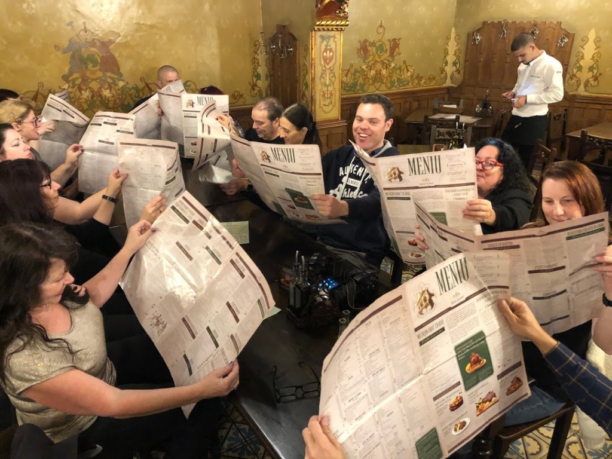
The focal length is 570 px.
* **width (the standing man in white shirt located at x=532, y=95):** 0.46m.
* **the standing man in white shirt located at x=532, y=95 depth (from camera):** 4.40m.
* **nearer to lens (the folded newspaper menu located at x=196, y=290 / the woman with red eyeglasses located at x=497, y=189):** The folded newspaper menu.
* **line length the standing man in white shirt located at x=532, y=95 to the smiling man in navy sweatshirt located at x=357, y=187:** 2.42m.
